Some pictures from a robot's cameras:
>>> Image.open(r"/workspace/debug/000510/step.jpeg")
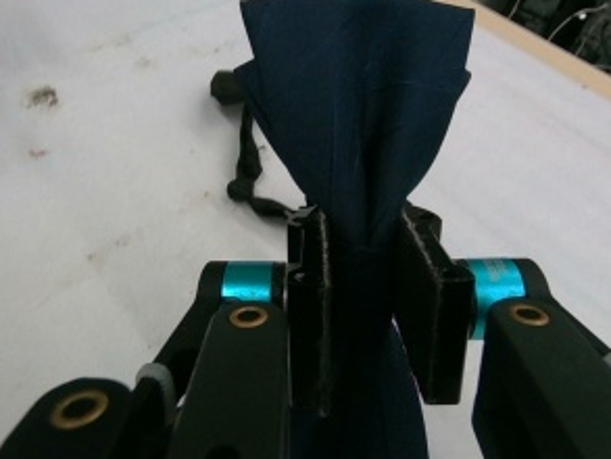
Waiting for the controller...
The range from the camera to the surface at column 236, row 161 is 28.2 centimetres.
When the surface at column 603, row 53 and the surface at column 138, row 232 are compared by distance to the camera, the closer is the surface at column 138, row 232.
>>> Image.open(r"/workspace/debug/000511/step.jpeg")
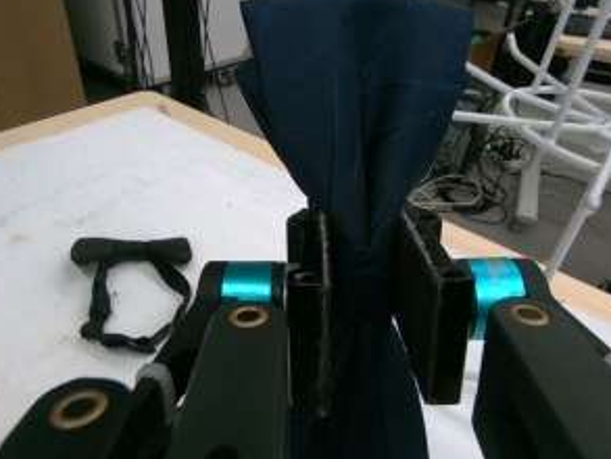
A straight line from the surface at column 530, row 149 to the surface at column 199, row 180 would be 189.9 centimetres long.
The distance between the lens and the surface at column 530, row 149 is 200.9 centimetres.
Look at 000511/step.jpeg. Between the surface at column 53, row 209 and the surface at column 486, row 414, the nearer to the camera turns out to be the surface at column 486, row 414.
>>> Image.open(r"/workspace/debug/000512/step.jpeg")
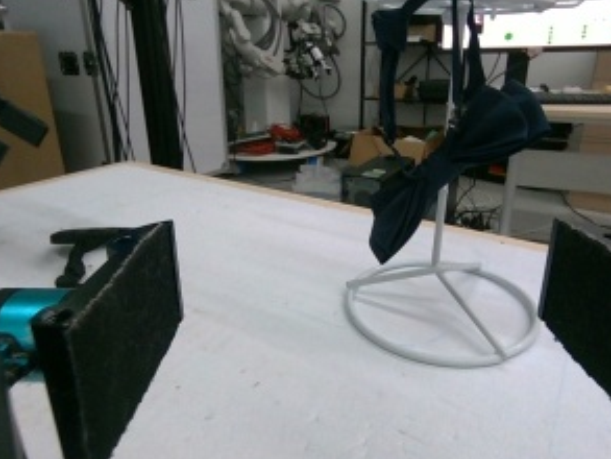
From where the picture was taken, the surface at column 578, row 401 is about 24.2 centimetres away.
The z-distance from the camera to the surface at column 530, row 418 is 23.2 centimetres.
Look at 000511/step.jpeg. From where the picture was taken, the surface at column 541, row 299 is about 7.8 centimetres away.
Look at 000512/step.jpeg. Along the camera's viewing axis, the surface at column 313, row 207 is 53.4 centimetres out.
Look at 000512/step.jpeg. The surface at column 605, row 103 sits 135.2 centimetres from the camera.
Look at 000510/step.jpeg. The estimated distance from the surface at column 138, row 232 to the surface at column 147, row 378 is 19.7 centimetres.
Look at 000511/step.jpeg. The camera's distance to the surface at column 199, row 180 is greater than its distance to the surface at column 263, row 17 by 42.3 centimetres.
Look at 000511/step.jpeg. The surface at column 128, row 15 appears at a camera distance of 117.6 centimetres.
